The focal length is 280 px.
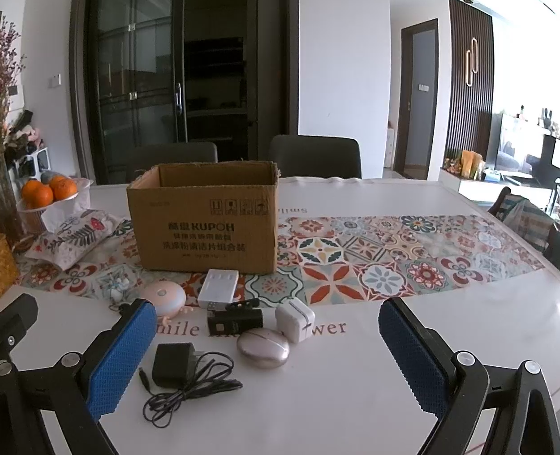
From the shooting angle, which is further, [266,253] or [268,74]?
[268,74]

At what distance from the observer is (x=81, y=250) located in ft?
1.44

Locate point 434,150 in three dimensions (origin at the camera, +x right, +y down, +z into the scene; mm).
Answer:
(1757, -855, 2696)

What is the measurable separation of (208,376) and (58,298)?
1.015ft

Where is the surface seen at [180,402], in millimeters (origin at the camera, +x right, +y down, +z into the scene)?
(-100, 182, 231)

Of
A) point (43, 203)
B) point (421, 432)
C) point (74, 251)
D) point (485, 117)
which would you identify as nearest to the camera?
point (421, 432)

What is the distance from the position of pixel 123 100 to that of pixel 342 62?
1.47 m

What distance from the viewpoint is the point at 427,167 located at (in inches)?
112.76

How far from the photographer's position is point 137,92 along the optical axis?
151.3 centimetres

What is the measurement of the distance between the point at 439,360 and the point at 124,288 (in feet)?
1.41

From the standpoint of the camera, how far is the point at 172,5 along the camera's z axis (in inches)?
49.14

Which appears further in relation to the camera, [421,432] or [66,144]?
[66,144]

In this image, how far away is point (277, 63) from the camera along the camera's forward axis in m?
1.59

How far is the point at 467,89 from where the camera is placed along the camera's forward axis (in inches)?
84.58

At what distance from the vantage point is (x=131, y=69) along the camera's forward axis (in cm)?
143.0

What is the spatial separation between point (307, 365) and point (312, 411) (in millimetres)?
62

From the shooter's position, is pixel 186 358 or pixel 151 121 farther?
pixel 151 121

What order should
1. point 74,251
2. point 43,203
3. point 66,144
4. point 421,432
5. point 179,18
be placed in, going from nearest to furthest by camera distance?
1. point 421,432
2. point 74,251
3. point 43,203
4. point 179,18
5. point 66,144

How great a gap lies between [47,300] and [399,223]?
754 millimetres

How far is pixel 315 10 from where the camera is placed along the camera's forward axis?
1267mm

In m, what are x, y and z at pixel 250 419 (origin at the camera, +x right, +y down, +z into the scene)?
(-0.027, 0.194, 0.229)

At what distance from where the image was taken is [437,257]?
49.3cm

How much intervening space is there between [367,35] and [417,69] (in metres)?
2.35
